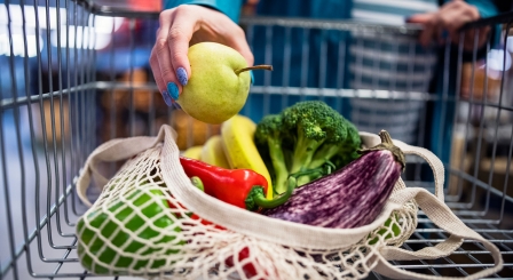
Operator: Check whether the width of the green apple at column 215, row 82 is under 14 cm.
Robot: Yep
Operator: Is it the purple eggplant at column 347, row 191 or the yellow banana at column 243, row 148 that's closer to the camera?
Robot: The closer one is the purple eggplant.
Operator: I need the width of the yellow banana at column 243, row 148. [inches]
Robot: Maybe 1.4 in.
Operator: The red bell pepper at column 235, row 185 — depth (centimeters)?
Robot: The red bell pepper at column 235, row 185 sits about 65.8 cm away.
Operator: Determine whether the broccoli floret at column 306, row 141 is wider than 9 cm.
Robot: Yep
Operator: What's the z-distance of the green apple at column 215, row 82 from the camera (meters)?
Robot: Roughly 0.699 m from the viewpoint.
